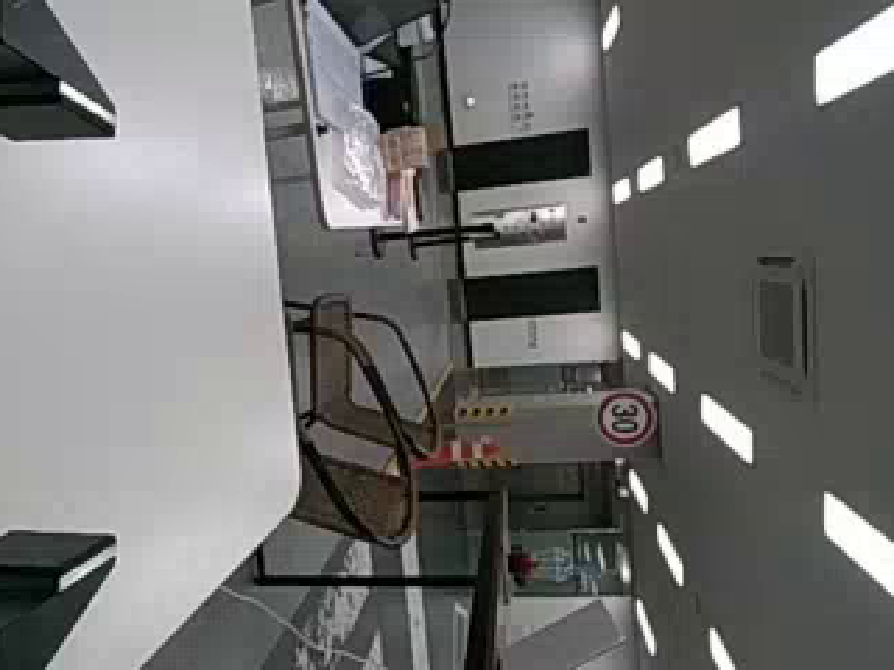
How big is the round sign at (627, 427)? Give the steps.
Actual span ≈ 44.4 cm
Edge pixels: (627, 392), (627, 448)
Apparent span = 448 - 392 = 56 px
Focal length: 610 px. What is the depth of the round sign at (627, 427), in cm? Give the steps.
Depth = focal length × actual span / apparent span = 610 × 44.4 / 56 = 483.6 cm
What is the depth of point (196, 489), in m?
0.465
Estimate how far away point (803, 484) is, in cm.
373.9
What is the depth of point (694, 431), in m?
6.026
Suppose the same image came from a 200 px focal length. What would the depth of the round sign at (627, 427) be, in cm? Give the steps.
Depth = focal length × actual span / apparent span = 200 × 44.4 / 56 = 158.6 cm
